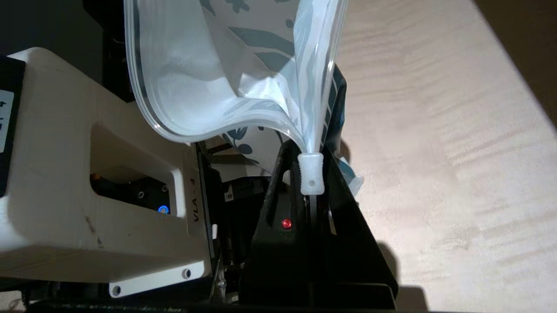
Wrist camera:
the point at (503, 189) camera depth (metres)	0.210
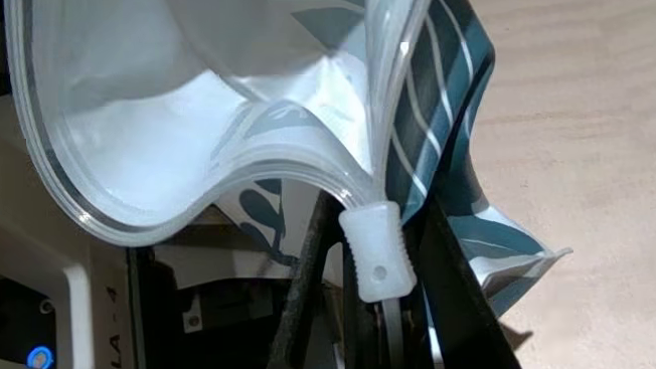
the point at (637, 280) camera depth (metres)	0.237
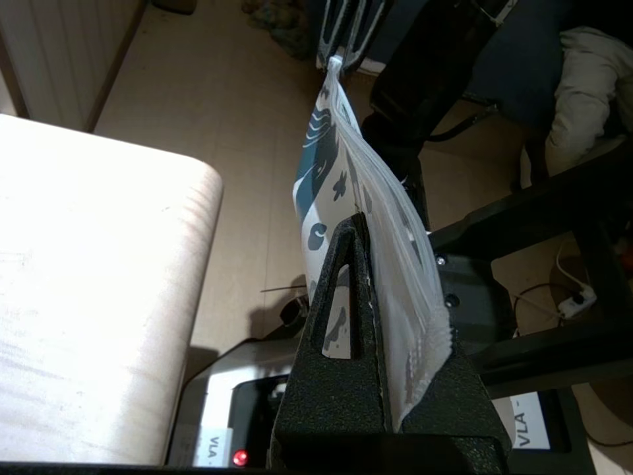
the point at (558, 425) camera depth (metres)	0.455
